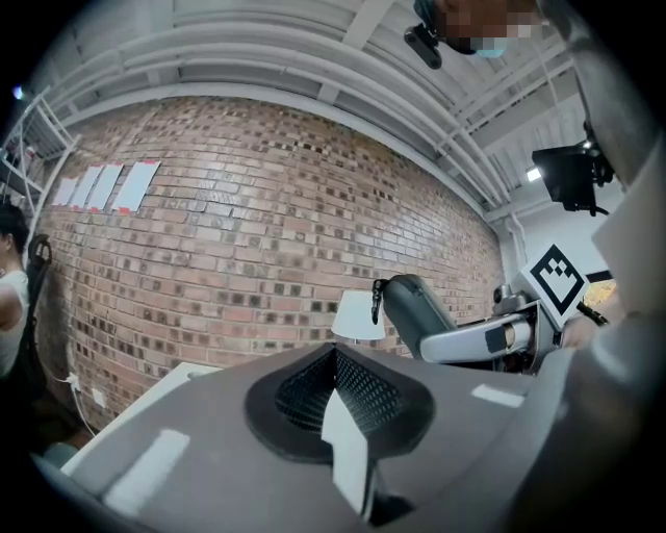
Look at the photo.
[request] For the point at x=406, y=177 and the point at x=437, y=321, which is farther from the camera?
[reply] The point at x=406, y=177.
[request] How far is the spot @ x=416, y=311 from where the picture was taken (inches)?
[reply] Approximately 6.4 inches.
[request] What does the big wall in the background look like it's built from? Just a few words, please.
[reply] Reddish-brown bricks
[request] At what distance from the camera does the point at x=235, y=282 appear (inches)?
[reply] Approximately 21.8 inches.
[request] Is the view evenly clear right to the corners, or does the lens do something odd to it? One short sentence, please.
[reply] No, the wide fisheye lens bends straight lines and leaves the corners dark.
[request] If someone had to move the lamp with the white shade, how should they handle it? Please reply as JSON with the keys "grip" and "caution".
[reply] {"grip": "hold it by the base or stem rather than the shade", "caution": "check for a power cord and keep it upright so the shade isn't crushed"}
